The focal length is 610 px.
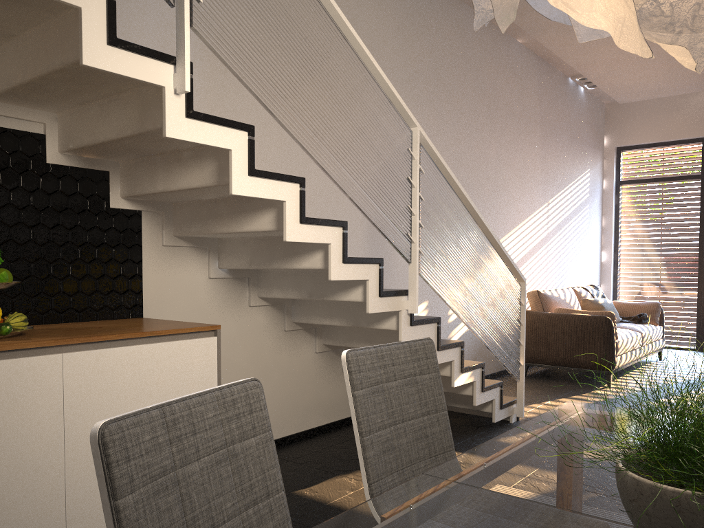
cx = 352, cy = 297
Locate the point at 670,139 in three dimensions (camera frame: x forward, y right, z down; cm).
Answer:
(840, 440, -218)

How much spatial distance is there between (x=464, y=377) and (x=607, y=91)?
573 centimetres

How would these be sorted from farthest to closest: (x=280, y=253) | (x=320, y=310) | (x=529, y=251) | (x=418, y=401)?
1. (x=529, y=251)
2. (x=320, y=310)
3. (x=280, y=253)
4. (x=418, y=401)

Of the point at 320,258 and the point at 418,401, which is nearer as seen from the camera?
the point at 418,401

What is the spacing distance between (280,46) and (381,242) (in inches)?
91.9

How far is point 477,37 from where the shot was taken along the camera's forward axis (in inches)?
226

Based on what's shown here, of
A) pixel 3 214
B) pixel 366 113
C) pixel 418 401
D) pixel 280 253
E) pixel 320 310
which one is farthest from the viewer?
pixel 320 310

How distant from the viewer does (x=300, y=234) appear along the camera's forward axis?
2.64m

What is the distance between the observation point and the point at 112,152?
2676 mm

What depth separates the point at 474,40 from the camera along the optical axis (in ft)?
18.7

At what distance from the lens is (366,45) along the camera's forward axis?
442 centimetres

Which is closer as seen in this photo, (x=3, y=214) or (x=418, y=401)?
(x=418, y=401)

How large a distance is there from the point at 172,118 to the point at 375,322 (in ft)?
5.64

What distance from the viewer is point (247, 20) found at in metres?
2.30

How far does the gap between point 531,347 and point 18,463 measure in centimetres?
514

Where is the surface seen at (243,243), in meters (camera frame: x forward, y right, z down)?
(3.26, -0.58, -0.29)

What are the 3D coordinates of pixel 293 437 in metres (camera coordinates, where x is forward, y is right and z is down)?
(3.94, -0.38, 0.91)

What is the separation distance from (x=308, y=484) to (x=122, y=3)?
2.56 m

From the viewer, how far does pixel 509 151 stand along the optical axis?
6.39 metres

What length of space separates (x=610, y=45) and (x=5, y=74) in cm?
585

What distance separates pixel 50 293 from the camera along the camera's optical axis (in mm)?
2679

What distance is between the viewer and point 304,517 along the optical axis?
278 centimetres

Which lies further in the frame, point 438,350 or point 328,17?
point 438,350
